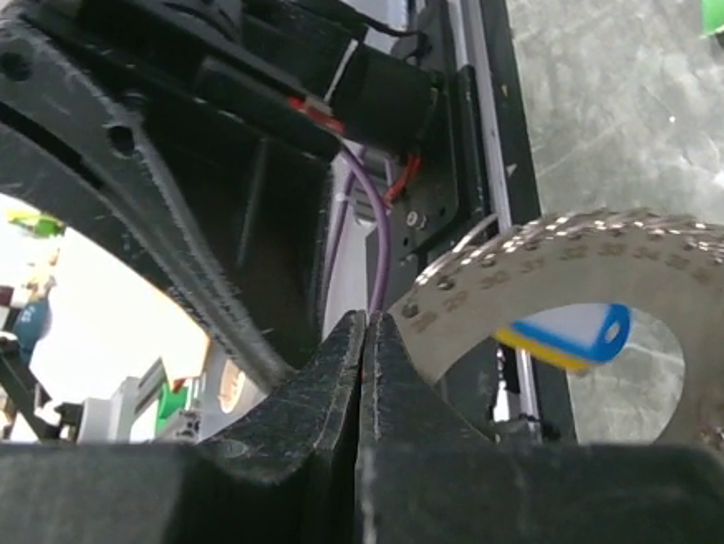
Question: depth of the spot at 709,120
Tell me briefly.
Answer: Relative to the camera, the spot at 709,120 sits at a depth of 252 millimeters.

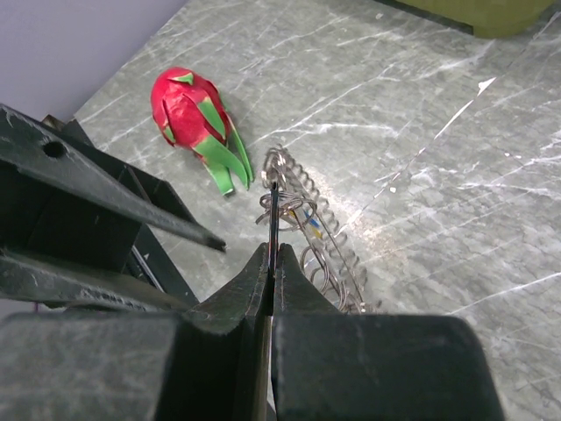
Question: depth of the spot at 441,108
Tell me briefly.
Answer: Relative to the camera, the spot at 441,108 sits at a depth of 400 millimeters.

